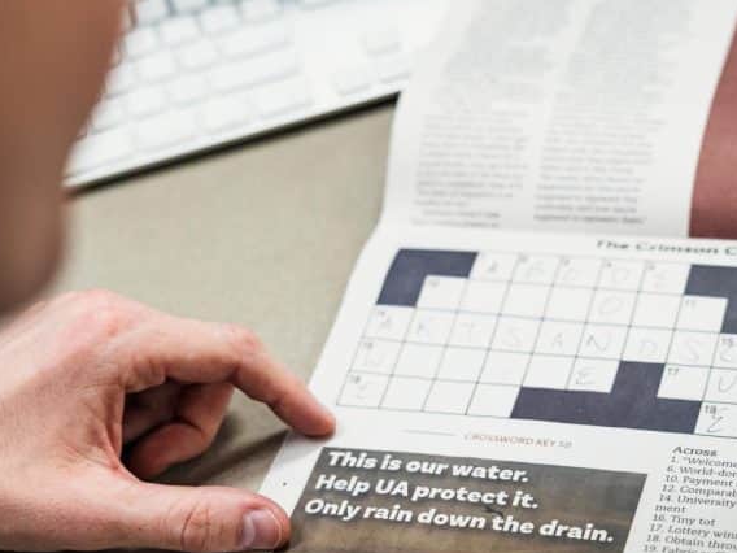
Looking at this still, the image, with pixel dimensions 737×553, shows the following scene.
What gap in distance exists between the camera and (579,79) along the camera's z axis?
0.93m

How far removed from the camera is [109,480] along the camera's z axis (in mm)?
738

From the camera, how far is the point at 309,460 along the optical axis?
0.77 m

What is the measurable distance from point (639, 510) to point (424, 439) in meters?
0.11

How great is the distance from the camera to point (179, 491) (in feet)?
2.39

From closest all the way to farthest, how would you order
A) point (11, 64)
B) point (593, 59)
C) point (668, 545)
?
point (11, 64)
point (668, 545)
point (593, 59)

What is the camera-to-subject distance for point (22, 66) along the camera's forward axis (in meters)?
0.41

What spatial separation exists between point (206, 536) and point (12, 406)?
4.6 inches

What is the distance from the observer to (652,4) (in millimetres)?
979

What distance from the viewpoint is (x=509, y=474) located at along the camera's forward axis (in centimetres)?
73

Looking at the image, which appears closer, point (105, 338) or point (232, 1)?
point (105, 338)

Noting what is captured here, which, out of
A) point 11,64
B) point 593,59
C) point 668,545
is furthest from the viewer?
point 593,59

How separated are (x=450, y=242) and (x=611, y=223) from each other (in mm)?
86

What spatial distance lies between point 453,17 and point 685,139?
0.64ft

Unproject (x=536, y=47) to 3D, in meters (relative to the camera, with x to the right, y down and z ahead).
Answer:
(0.10, -0.14, 0.96)

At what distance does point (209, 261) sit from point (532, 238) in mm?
183

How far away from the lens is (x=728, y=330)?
78 cm

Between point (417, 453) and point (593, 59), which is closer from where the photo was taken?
point (417, 453)

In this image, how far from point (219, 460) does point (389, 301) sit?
126 millimetres

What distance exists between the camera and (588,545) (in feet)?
2.27

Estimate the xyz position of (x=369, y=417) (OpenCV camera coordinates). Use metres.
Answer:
(0.00, 0.07, 0.78)

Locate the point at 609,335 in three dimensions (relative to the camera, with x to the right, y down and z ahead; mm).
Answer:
(117, 29, 792)

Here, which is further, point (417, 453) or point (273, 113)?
point (273, 113)
